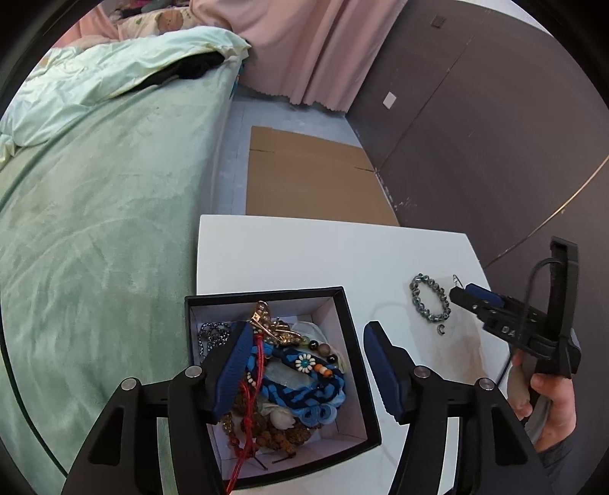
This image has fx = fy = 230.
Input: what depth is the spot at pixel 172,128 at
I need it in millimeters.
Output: 273 mm.
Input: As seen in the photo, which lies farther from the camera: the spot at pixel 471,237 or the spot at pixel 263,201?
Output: The spot at pixel 263,201.
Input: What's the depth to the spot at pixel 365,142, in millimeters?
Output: 1250 mm.
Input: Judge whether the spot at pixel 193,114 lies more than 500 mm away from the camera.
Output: No.
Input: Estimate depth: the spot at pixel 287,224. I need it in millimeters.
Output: 243 mm.
